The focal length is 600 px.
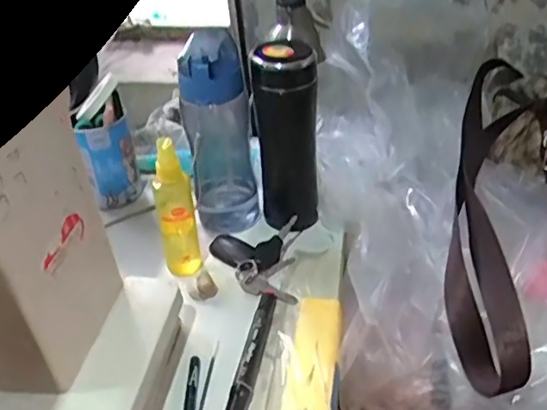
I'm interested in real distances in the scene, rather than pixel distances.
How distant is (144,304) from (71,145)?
0.161m

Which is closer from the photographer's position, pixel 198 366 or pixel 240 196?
pixel 198 366

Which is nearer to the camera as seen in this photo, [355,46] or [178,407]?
[178,407]

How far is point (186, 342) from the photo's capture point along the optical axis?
57.5 cm

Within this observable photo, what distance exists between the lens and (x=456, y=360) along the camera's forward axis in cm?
57.0

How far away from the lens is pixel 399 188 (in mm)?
684

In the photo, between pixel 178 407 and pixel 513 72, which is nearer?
pixel 178 407

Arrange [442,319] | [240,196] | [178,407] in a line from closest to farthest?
[178,407] → [442,319] → [240,196]

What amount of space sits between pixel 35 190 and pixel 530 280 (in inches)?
17.49

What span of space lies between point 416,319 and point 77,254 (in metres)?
0.318

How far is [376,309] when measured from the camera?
1.802ft

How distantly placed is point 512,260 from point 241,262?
0.276 m

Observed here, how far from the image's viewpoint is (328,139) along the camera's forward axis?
0.689m

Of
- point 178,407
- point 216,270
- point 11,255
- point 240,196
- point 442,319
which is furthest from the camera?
point 240,196

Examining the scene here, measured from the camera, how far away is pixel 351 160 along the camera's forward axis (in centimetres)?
67.8

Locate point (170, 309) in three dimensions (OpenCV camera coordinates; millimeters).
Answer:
(-91, 94, 543)

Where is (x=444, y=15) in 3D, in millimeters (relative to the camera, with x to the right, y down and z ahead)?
(208, -231, 726)

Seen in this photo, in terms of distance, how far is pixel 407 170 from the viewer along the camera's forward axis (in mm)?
683

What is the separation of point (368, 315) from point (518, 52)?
0.454 metres

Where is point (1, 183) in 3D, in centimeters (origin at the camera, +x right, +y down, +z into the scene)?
(-17.1, -1.3, 38.6)

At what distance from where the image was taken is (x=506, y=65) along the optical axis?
77.5 cm

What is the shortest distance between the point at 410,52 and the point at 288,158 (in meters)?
0.217

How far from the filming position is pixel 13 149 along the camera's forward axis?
396 mm
